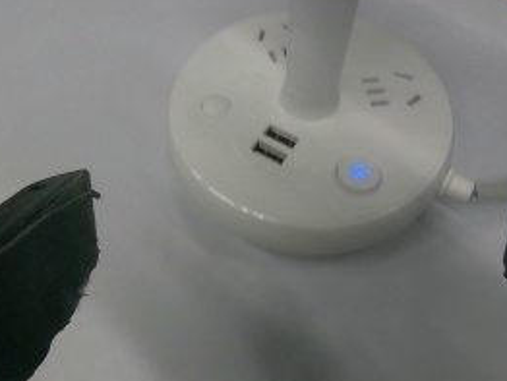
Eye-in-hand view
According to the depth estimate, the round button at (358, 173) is 15.1 cm from the camera.
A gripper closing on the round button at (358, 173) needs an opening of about 1.5 cm.
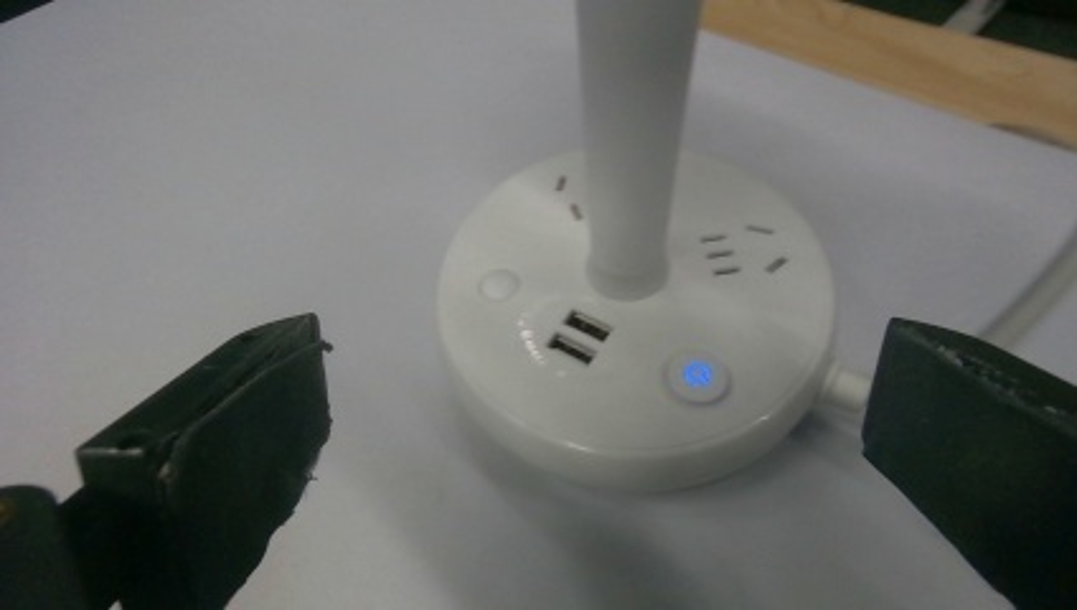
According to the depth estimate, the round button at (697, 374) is 14.1 cm from the camera.
